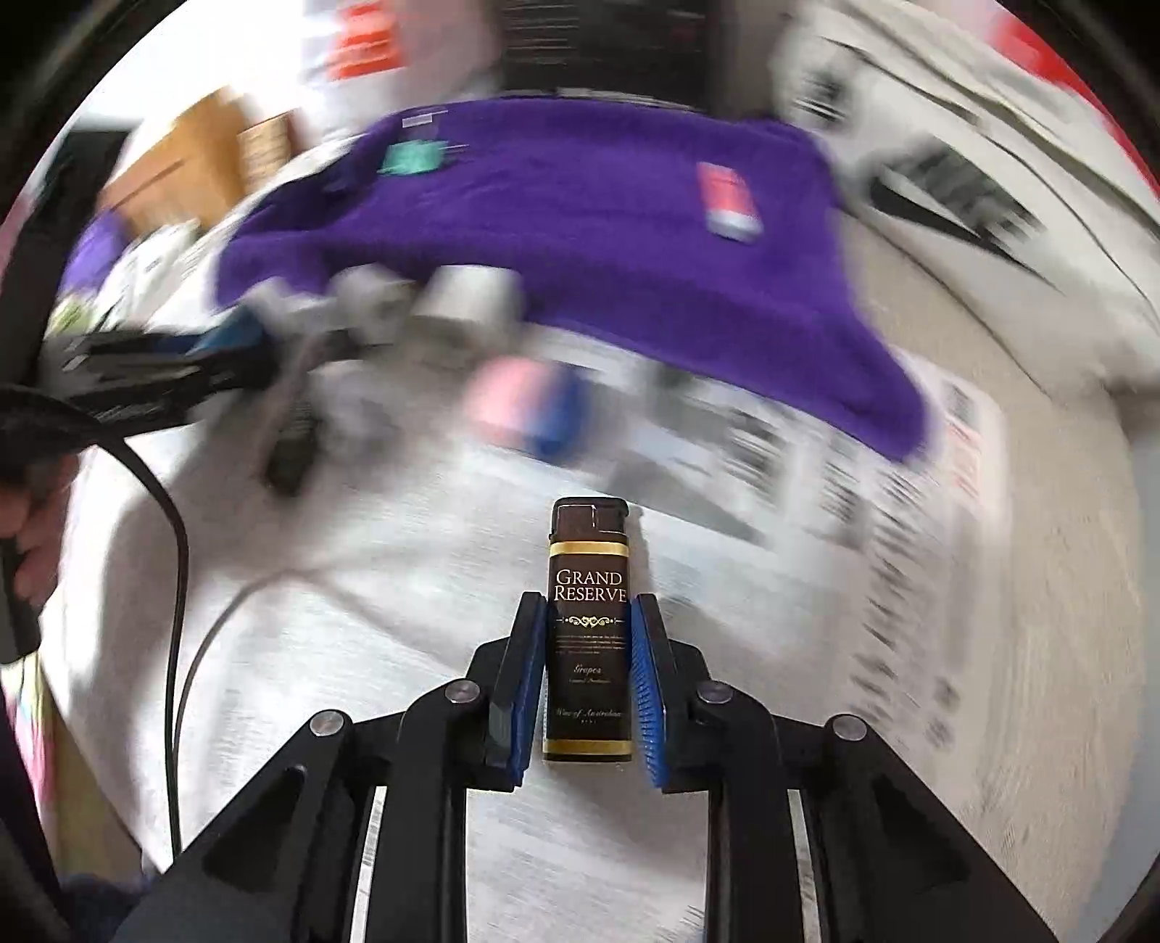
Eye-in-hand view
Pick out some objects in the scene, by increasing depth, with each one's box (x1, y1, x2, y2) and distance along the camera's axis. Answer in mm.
- newspaper: [424, 329, 1011, 943]; 132 mm
- red and white eraser: [697, 162, 763, 242]; 194 mm
- purple towel: [218, 98, 924, 459]; 209 mm

